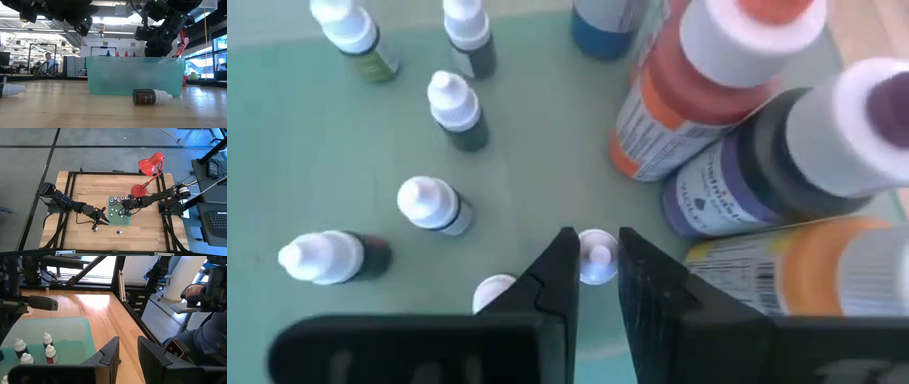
Check whether the distance from the camera to the held bottle at (x=597, y=265) is below 210 millimetres.

Yes.

I'd like the distance from the camera to pixel (x=895, y=219). In mm, please. Tell me briefly.

Pixel (x=895, y=219) has a depth from the camera of 168 millimetres.

Which of pixel (x=843, y=35) and pixel (x=768, y=85) is at the greater distance from the camera? Use a full sentence.

In terms of distance to the camera, between pixel (x=843, y=35) and pixel (x=768, y=85) the larger belongs to pixel (x=843, y=35).

Relative to the camera, is pixel (x=827, y=146) nearer than pixel (x=561, y=238)?

Yes.

Determine whether pixel (x=345, y=173) or pixel (x=678, y=34) is closer to the camera. Use a full sentence.

Of pixel (x=345, y=173) and pixel (x=678, y=34), the lower depth value goes to pixel (x=678, y=34).

